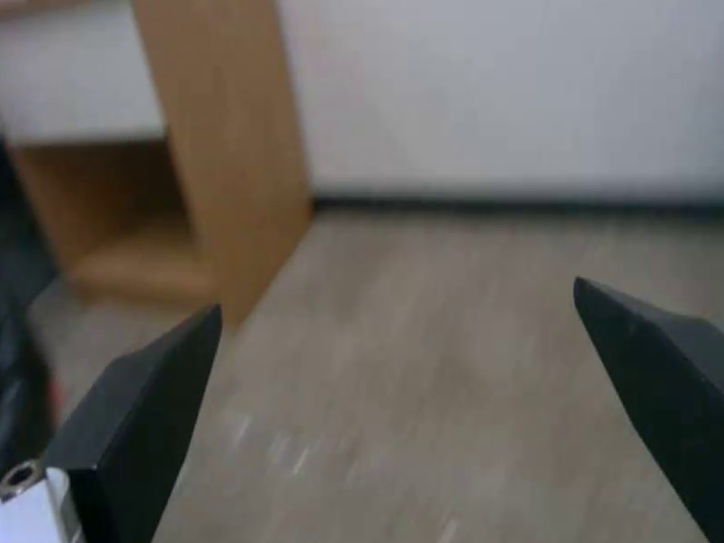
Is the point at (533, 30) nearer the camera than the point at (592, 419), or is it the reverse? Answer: the point at (592, 419)
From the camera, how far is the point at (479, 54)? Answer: around 73 centimeters
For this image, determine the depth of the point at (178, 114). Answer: around 61 centimeters
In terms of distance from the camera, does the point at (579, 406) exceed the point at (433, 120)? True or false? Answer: false
